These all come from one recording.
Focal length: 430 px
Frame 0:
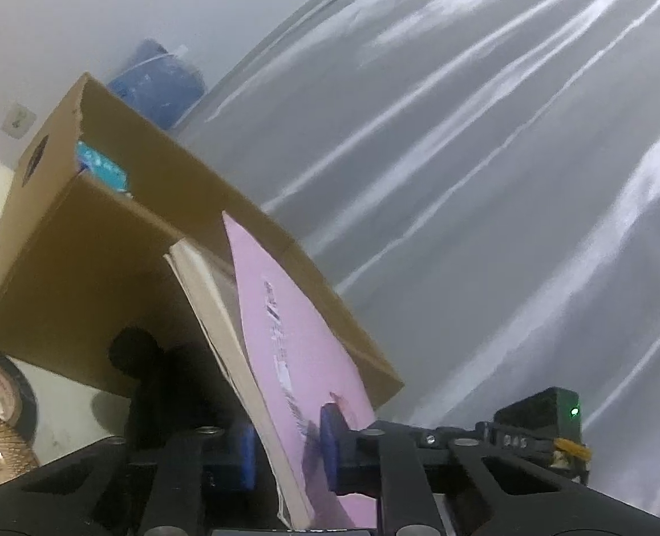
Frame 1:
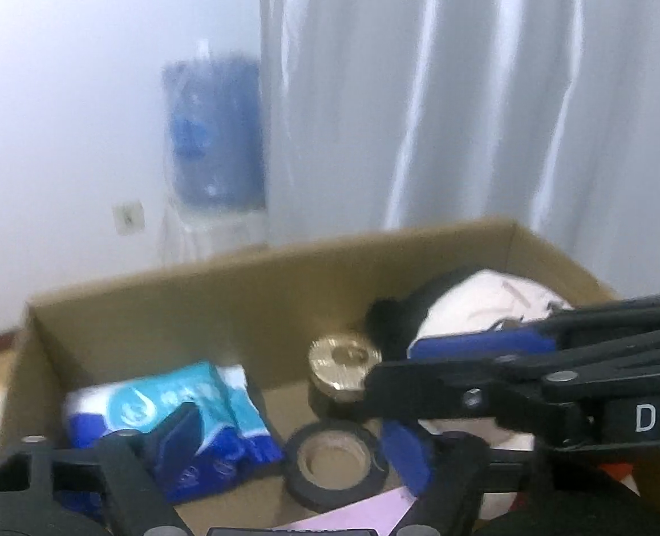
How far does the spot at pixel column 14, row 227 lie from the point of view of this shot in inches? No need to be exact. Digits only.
36
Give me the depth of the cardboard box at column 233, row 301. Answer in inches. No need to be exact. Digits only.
11
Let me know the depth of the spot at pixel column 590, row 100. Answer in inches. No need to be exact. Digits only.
13
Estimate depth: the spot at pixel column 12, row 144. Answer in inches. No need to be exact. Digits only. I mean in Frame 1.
32
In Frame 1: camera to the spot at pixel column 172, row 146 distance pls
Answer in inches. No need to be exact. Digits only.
41
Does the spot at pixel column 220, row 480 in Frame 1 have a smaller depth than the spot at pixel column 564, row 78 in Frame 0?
Yep
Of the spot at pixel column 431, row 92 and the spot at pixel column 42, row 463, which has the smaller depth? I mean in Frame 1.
spot at pixel column 42, row 463
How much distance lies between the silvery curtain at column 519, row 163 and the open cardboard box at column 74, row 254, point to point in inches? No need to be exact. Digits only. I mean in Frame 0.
25
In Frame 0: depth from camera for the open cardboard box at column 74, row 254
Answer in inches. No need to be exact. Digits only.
6
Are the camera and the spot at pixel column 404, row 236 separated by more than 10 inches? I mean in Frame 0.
Yep
